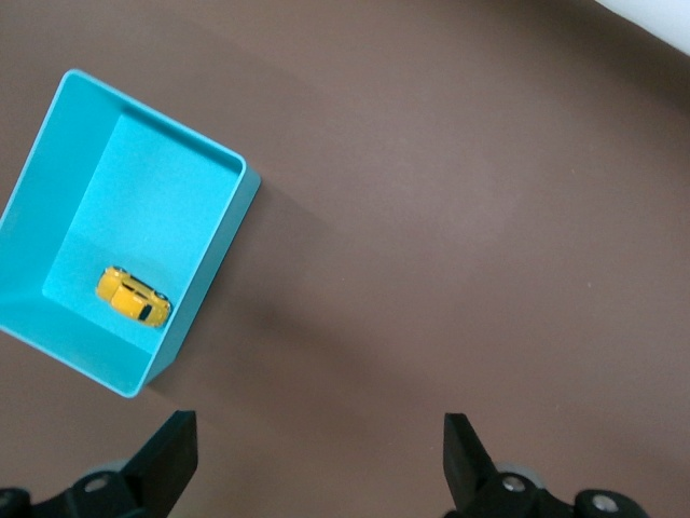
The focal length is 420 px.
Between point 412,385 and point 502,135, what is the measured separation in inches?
14.06

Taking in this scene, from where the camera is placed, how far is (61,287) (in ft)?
1.974

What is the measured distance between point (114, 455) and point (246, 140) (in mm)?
504

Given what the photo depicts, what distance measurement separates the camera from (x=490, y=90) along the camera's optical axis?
1.780 feet

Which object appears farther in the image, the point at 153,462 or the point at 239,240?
the point at 239,240

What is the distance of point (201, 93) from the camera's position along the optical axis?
0.571m

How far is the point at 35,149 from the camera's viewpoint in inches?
19.17

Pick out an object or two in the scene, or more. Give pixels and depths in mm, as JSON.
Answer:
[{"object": "bin", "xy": [162, 117], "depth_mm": 491}]

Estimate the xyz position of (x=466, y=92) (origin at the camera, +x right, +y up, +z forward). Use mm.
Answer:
(154, 225, 545)

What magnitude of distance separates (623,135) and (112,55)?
27.39 inches

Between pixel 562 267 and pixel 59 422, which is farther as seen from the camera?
pixel 59 422

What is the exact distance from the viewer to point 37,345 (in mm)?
502

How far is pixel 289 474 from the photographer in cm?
60.1

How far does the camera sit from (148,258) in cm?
59.2

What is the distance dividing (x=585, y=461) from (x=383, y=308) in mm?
348

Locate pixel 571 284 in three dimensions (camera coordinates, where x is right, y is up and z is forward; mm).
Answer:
(297, -27, 552)

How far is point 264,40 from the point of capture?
0.559m

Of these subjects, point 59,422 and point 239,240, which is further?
point 59,422
